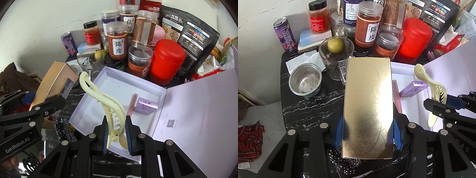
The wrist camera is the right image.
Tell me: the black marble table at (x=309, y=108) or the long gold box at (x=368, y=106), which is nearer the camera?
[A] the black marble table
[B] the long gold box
B
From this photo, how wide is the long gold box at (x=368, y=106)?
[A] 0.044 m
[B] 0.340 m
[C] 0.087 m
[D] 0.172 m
A
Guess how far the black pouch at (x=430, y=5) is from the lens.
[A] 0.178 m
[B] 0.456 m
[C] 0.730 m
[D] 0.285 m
D
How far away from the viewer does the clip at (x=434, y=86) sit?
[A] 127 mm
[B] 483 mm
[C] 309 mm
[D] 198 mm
A
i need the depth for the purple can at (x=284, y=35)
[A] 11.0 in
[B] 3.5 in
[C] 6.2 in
A
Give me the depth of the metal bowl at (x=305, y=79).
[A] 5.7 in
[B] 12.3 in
B
